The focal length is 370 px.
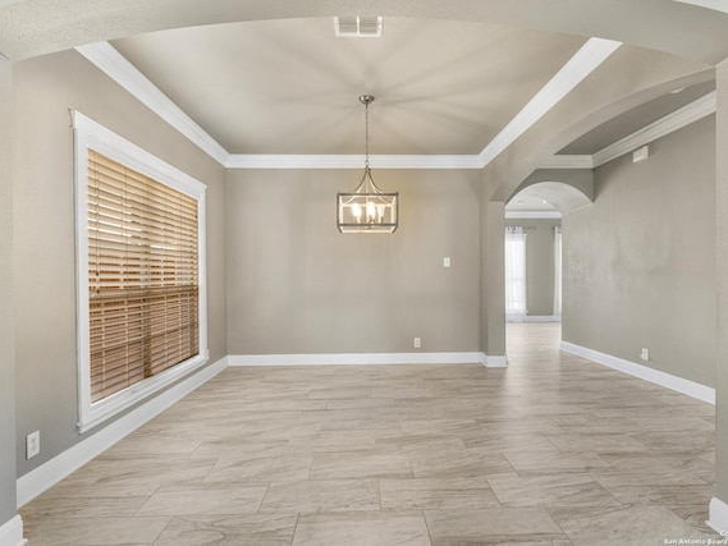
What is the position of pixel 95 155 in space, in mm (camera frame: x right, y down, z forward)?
(-1876, -822, 2568)

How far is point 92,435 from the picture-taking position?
251cm

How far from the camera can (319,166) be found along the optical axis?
5.04 meters

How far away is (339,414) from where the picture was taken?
326 centimetres

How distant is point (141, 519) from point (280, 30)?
2.96 m

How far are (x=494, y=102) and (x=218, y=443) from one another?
3.75 m

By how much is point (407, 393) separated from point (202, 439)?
6.53 ft

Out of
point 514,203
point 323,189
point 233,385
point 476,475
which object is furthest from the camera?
point 514,203

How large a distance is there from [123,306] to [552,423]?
11.7 ft

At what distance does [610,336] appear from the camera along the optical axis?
4951mm

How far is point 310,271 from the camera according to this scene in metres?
5.08

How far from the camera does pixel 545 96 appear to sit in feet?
10.5

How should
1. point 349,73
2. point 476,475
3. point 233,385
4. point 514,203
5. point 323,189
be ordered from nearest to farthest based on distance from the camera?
point 476,475 → point 349,73 → point 233,385 → point 323,189 → point 514,203

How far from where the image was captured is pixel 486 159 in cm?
486

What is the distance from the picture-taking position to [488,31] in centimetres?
242

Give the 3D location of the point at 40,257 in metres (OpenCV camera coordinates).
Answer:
(-1.84, -0.09, 2.10)

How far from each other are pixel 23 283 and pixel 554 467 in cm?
329

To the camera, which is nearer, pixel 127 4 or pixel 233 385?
pixel 127 4

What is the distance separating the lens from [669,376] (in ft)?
13.1

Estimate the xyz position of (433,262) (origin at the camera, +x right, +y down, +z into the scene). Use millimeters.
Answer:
(968, -143, 5139)

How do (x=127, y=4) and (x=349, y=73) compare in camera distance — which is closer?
(x=127, y=4)

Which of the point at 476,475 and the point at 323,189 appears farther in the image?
the point at 323,189

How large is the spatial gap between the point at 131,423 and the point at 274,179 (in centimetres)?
333
